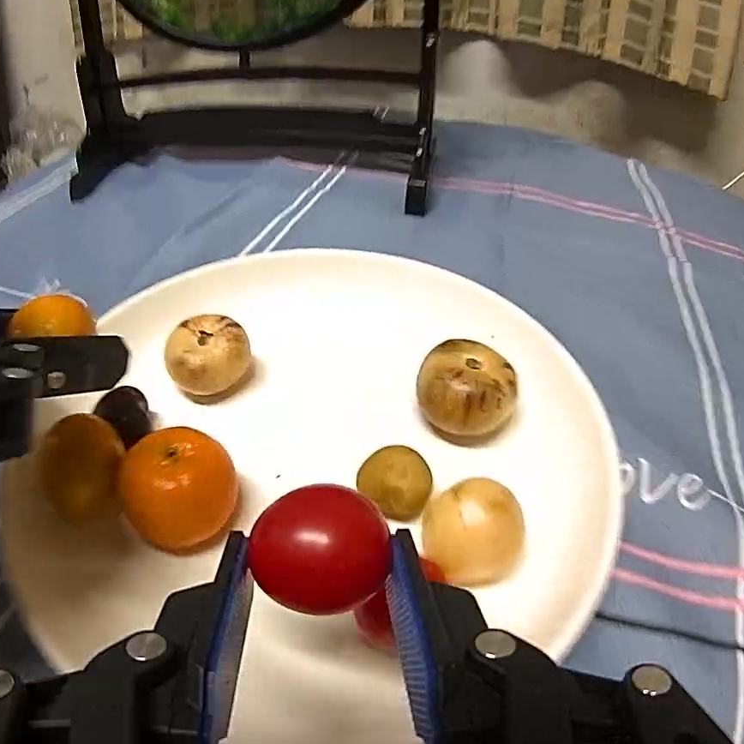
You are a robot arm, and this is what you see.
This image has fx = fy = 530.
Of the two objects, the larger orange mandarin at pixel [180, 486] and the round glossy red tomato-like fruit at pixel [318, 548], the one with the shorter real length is the round glossy red tomato-like fruit.
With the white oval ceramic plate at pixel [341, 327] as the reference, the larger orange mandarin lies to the left in the picture.
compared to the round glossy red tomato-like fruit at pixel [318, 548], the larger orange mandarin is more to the left in this shot.
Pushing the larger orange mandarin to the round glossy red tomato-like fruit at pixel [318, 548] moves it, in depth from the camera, closer
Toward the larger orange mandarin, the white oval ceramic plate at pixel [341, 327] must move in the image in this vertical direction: down.
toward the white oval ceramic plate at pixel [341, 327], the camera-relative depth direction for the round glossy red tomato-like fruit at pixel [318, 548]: farther
